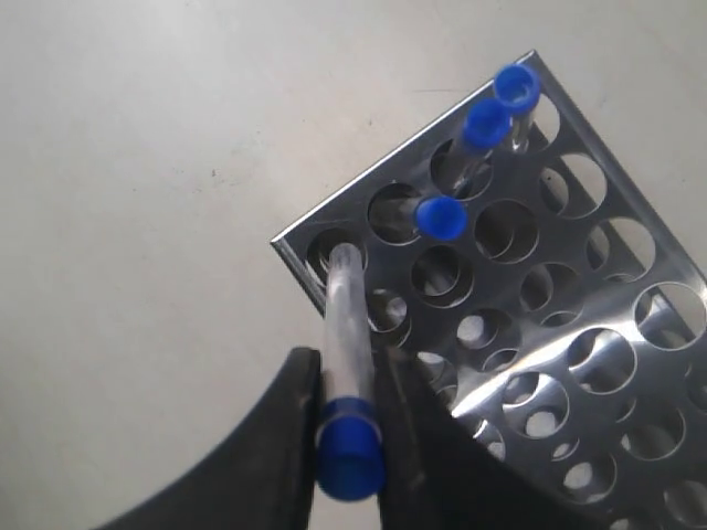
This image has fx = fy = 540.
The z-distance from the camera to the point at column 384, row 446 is 8.8 centimeters.
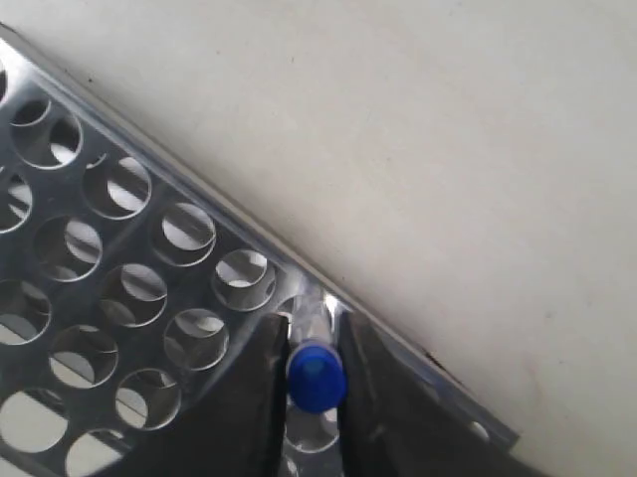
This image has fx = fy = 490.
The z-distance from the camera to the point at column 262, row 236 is 16.7 centimeters.
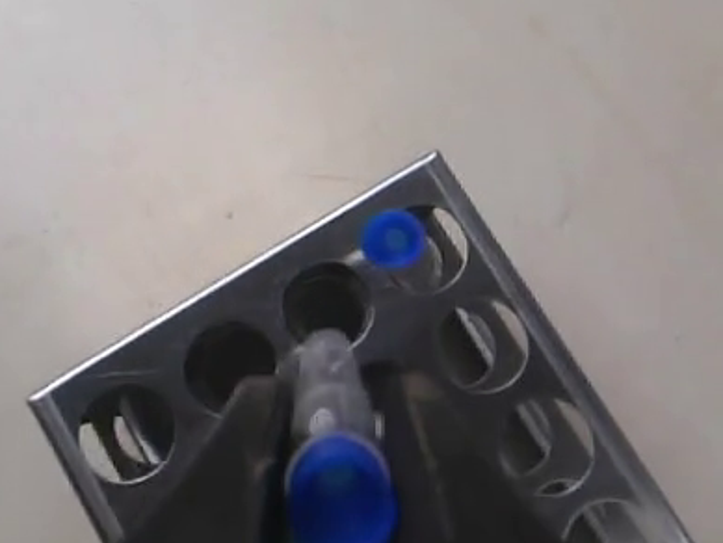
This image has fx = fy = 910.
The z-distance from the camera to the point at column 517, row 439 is 21.5 centimeters.
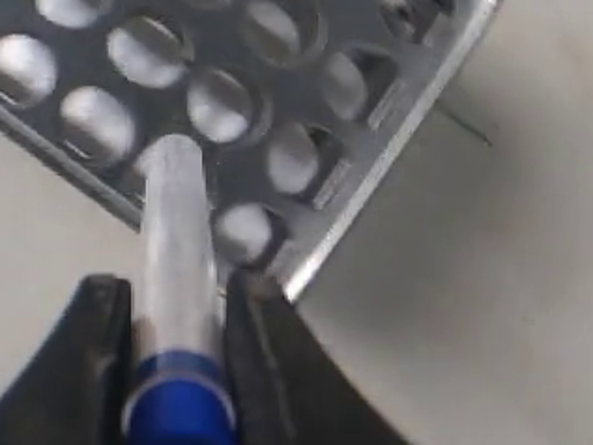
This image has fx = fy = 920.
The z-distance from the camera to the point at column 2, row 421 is 8.2 centimeters.
